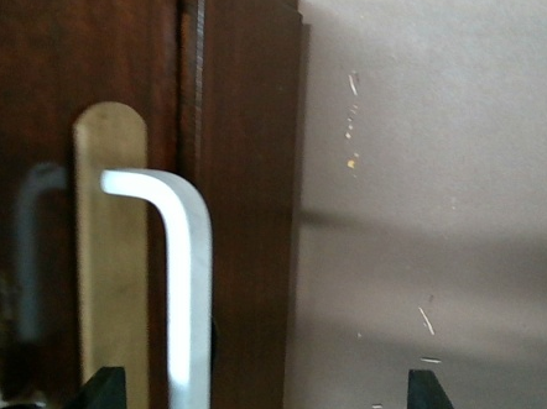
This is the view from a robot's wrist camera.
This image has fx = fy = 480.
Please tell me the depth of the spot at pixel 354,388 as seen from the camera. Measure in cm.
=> ~29.7 centimetres.
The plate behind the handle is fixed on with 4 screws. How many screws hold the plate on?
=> 4 screws
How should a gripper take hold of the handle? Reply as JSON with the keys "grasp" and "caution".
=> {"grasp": "close the fingers around the long straight part of the bar", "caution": "pull gently and keep the fingers from scraping the wood or the plate"}
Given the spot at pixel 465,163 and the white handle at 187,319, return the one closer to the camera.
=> The white handle at 187,319.
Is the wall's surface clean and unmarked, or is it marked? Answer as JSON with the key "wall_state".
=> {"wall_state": "marked"}
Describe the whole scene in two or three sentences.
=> A pale, silvery handle curves out from a brass-coloured plate on dark brown wood. To the right is a plain greyish wall with a few small chips and scratches. Dark gripper tips show at the bottom edge of the photo.
